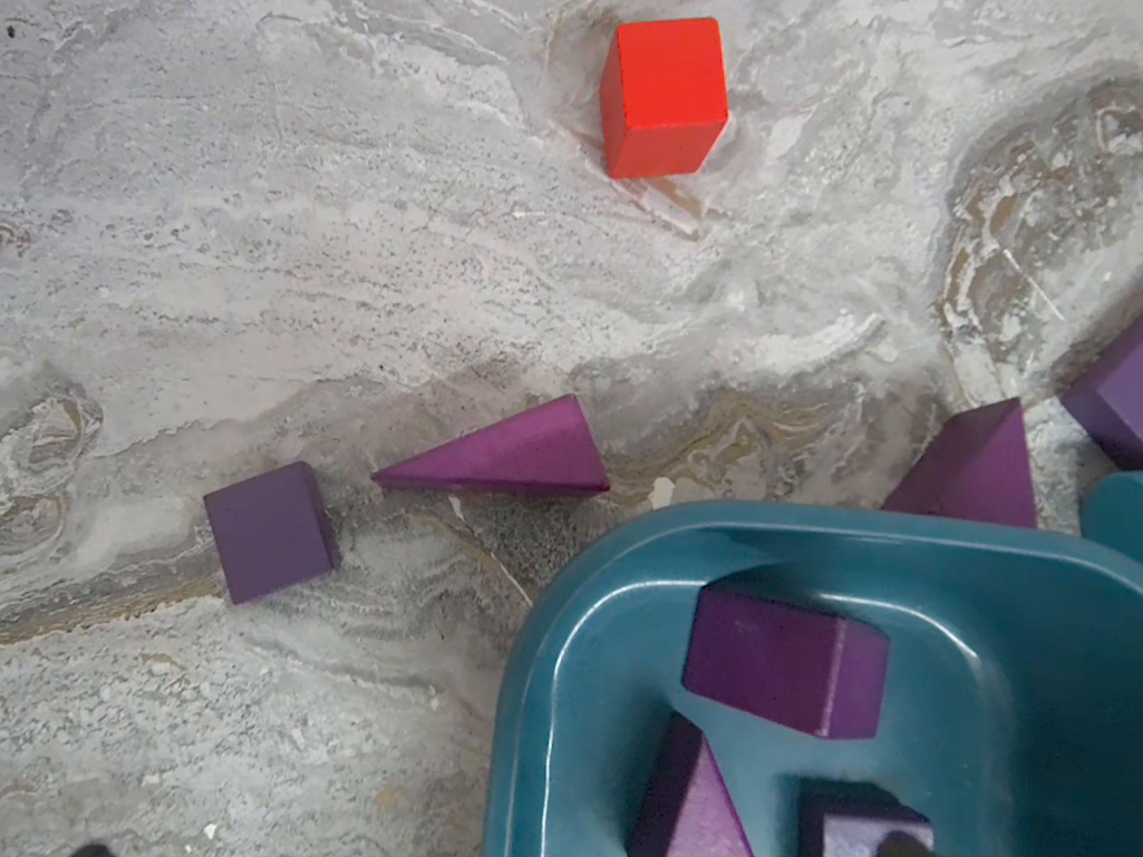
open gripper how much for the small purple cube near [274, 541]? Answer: About 3.1 cm
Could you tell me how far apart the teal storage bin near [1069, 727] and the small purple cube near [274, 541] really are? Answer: About 21.5 cm
